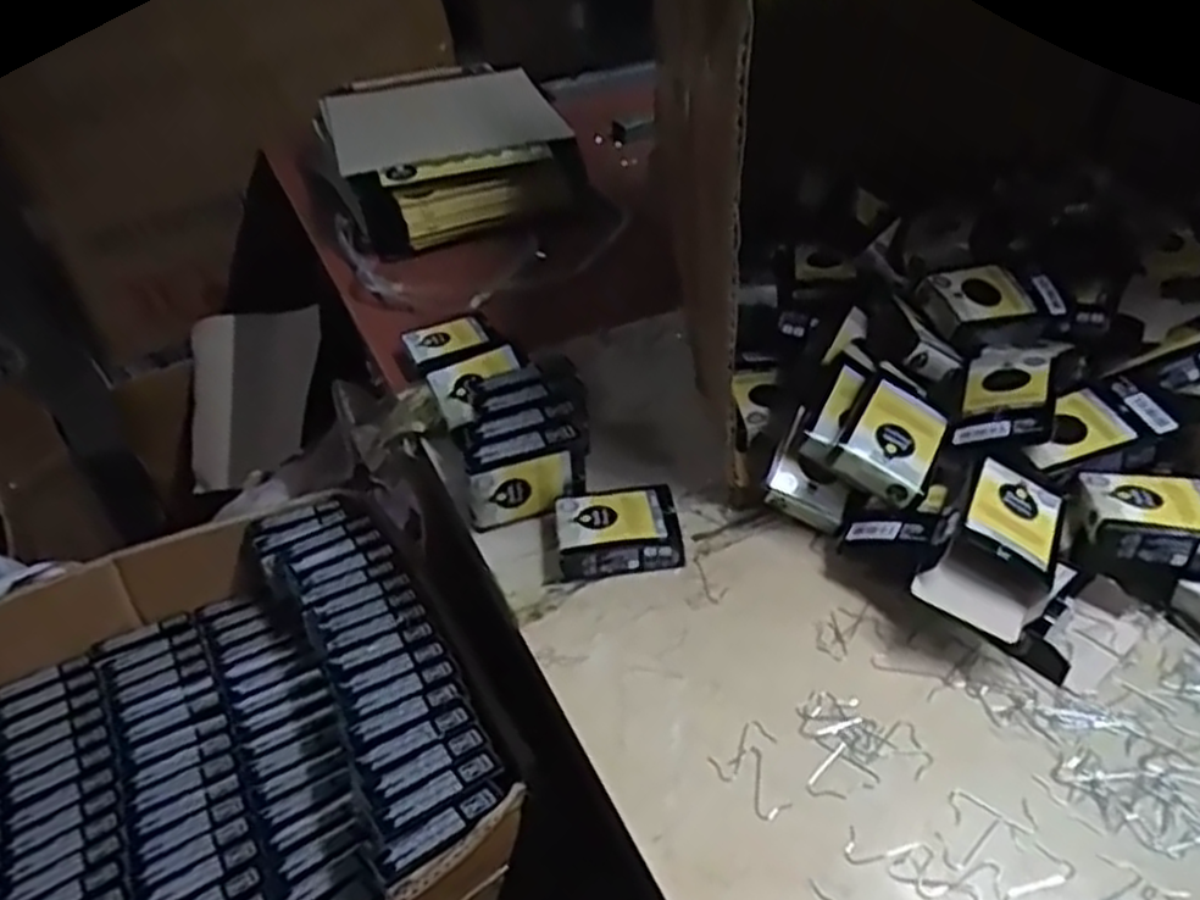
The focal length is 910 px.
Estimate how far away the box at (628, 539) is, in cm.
54.7
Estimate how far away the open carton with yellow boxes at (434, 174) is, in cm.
95.3
